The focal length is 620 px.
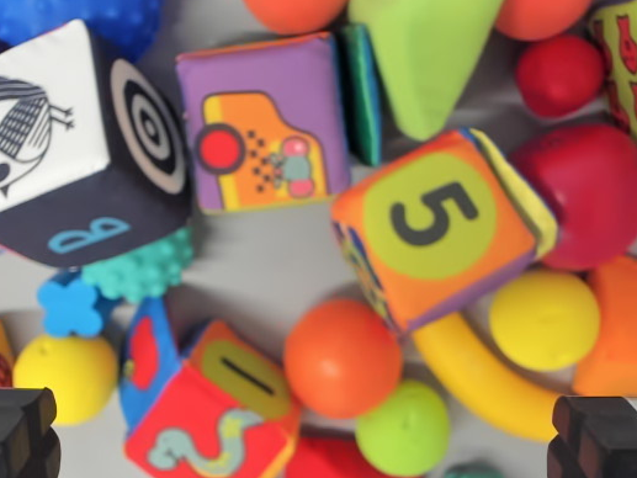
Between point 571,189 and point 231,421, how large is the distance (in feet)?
0.735

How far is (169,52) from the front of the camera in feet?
1.193

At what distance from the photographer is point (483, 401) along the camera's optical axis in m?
0.390

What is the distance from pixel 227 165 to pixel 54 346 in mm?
173

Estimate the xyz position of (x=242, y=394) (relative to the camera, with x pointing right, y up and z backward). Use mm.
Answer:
(-45, -91, -363)

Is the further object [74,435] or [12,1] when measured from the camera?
[74,435]

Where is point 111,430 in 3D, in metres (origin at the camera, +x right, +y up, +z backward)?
(-0.148, -0.137, -0.445)

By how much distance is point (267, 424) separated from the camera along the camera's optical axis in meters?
0.354

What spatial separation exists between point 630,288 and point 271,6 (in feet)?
0.884

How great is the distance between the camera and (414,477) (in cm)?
42.7

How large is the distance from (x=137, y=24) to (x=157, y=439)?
0.226 m

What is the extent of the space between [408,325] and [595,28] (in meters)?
0.197

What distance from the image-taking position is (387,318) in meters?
0.330

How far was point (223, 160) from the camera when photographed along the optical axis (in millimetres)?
305

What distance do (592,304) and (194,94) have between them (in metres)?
0.254

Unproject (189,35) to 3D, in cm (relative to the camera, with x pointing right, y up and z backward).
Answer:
(-7.4, 11.7, -36.1)

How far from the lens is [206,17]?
0.358m

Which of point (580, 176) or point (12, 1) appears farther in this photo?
point (580, 176)

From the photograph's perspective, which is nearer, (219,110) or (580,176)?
(219,110)

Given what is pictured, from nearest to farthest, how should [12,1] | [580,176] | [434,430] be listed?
[12,1] → [580,176] → [434,430]

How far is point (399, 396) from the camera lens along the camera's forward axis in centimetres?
38.7

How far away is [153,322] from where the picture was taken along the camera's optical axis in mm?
383

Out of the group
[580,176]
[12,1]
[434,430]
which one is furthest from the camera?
[434,430]
